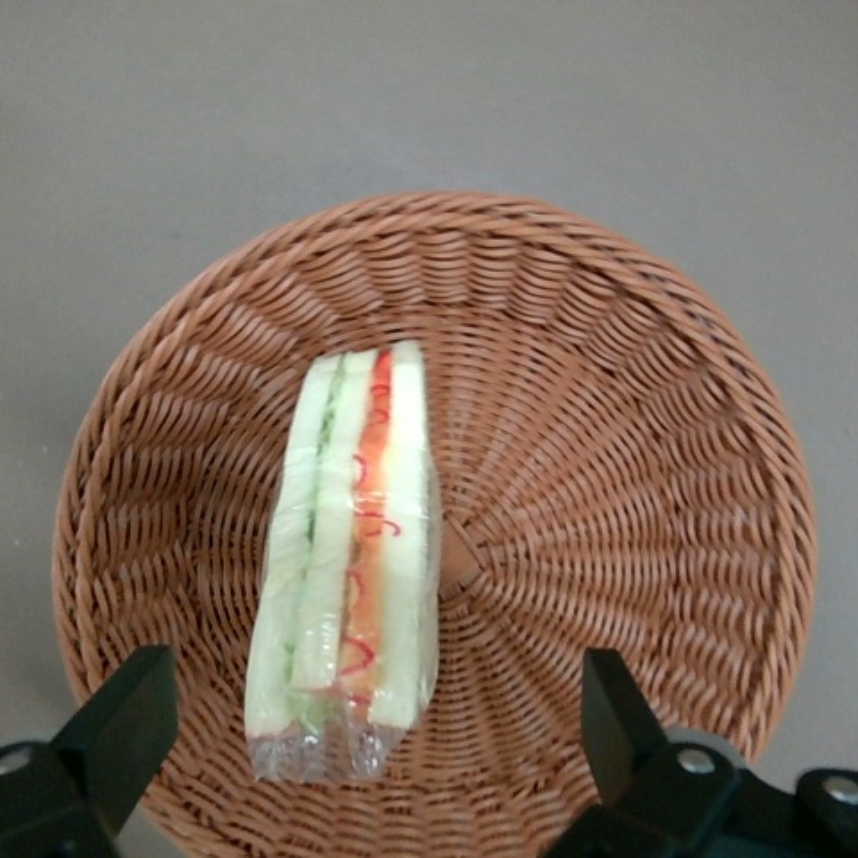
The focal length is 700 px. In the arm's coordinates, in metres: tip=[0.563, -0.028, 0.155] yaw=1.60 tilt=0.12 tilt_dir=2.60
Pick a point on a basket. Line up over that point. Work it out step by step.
Basket: at (610, 412)
Where the gripper would land: (384, 607)
Error right in the image ≈ 0.099 m
Error up in the image ≈ 0.054 m
Image right, in the arm's axes = (cos(yaw), sin(yaw)) = (cos(1.60), sin(1.60)) = (-0.029, 1.000)
Image up, in the arm's axes = (-sin(yaw), cos(yaw)) = (-1.000, -0.029)
Move = error right × image right + error up × image up = 0.099 × (-0.029, 1.000) + 0.054 × (-1.000, -0.029) = (-0.057, 0.097) m
Goal = tip + move = (0.563, -0.028) + (-0.057, 0.097) = (0.506, 0.069) m
Distance to move = √((-0.057)² + 0.097²) = 0.113 m
Lined up already (within 0.02 m)? 0.113 ≥ 0.02, so no
